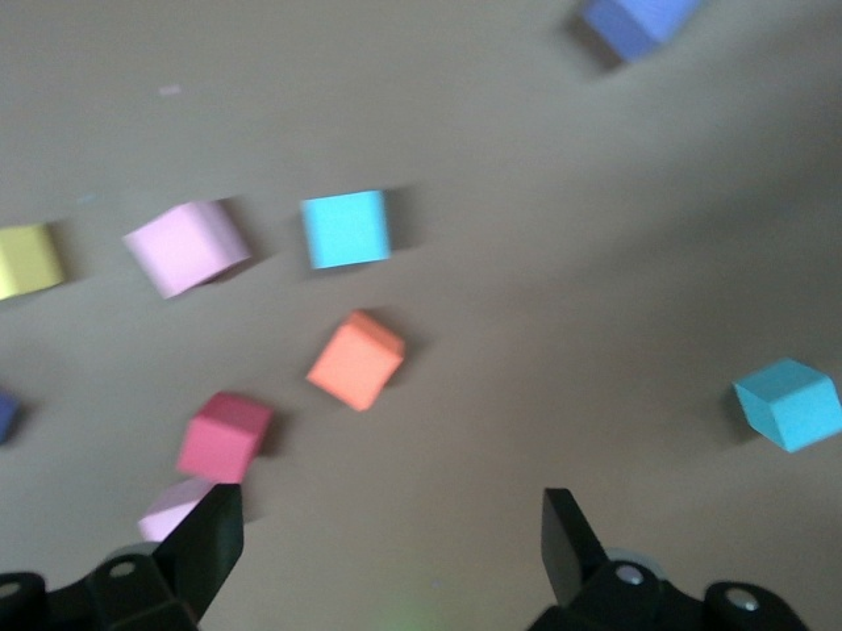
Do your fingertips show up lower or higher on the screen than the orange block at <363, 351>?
Lower.

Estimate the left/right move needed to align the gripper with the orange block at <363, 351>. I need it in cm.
Left by 4.6 cm.

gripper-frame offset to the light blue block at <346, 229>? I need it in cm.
Left by 5.7 cm; up by 11.6 cm; forward by 28.2 cm.

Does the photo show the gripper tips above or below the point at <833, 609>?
Above.

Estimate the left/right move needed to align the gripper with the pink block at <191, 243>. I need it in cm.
Left by 19.1 cm.

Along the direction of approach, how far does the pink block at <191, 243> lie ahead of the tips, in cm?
28.2 cm.

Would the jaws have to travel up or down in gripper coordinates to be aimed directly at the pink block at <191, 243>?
Up.

